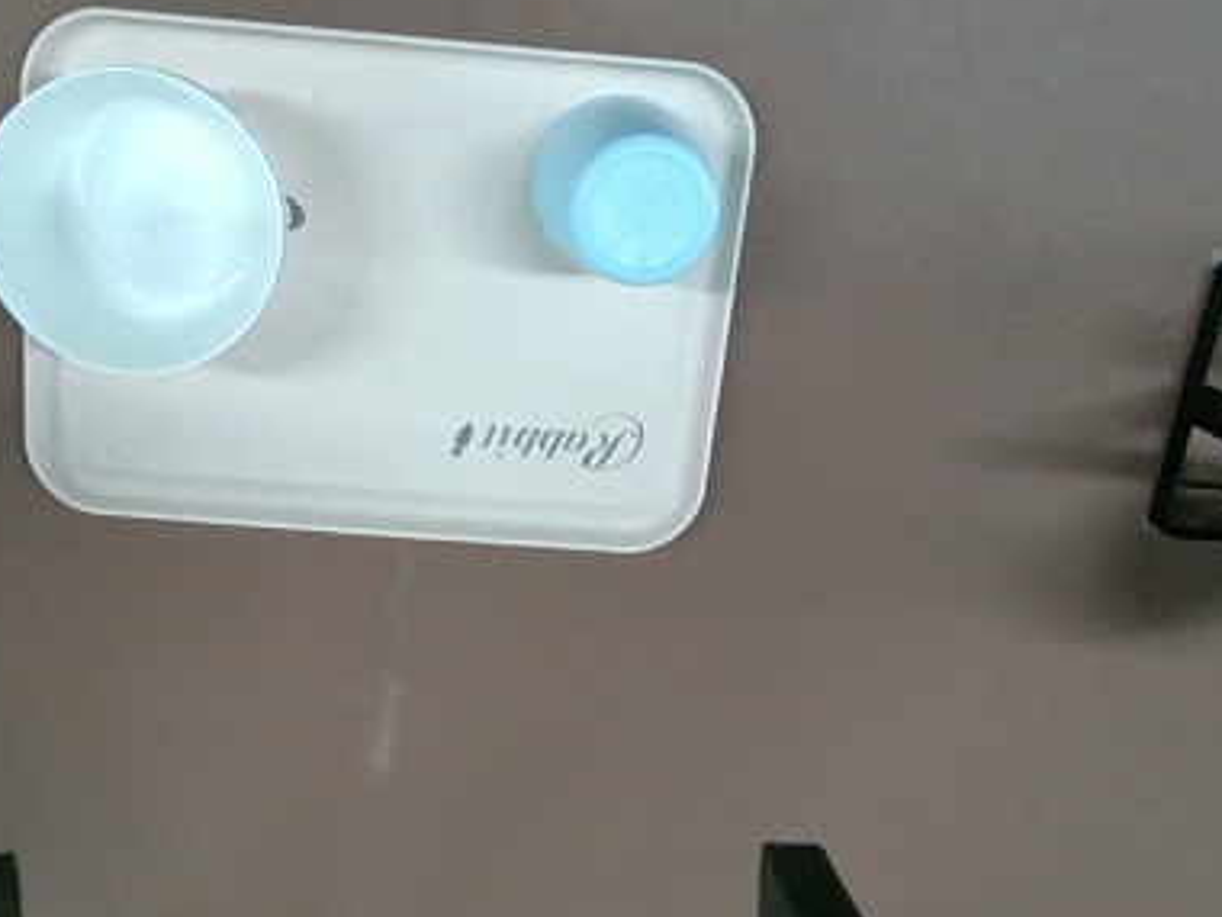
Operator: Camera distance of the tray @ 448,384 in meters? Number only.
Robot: 0.559
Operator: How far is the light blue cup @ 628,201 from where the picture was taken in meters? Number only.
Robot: 0.445
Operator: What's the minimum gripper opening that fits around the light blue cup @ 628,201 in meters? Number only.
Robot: 0.060
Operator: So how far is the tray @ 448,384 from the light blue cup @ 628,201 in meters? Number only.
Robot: 0.147
